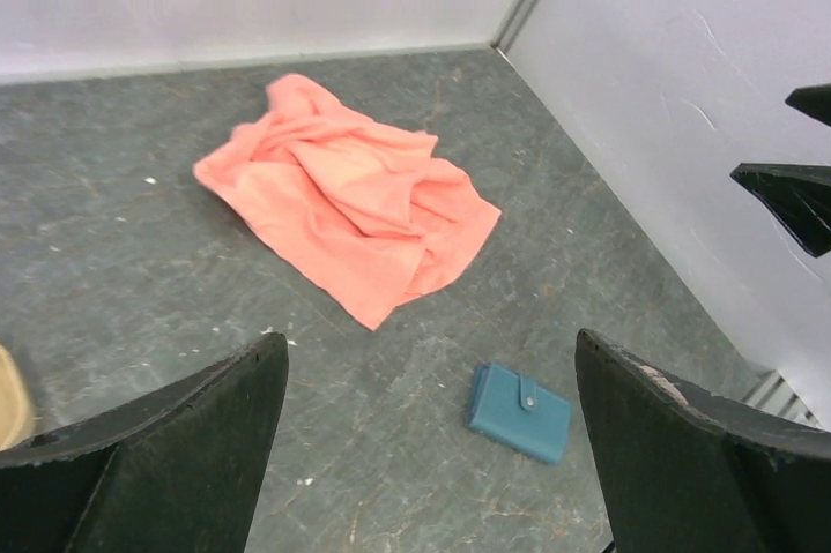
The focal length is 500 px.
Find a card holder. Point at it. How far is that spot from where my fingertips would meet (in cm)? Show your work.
Where the fingertips would meet: at (429, 341), depth ≈ 14.9 cm
Card holder: at (518, 412), depth ≈ 52.1 cm
Ahead = object depth - fingertip depth = 52.1 - 14.9 = 37.2 cm
Right of the fingertips ≈ 8.8 cm
Down from the fingertips ≈ 12.2 cm
Total distance = √(ahead² + right² + down²) = √(37.2² + 8.8² + 12.2²) = 40.1 cm
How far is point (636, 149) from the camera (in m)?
0.806
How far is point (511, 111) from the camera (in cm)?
82.0
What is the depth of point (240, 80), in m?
0.624
